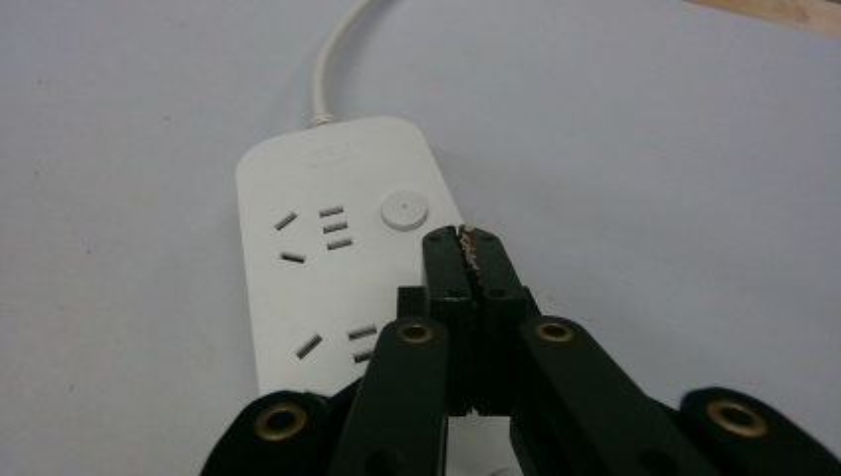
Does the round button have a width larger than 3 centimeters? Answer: no
